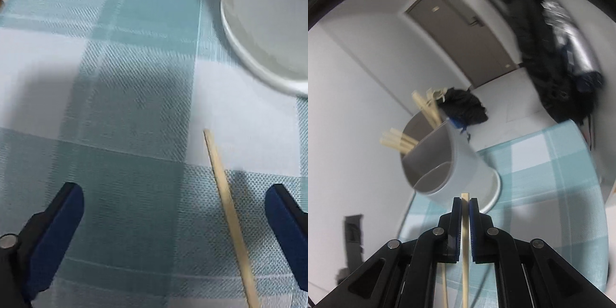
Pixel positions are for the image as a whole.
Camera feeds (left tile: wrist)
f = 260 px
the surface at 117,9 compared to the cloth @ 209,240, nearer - the cloth @ 209,240
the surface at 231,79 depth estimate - 159mm
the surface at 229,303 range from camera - 126mm
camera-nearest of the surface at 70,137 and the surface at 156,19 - the surface at 70,137
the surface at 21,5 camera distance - 159mm
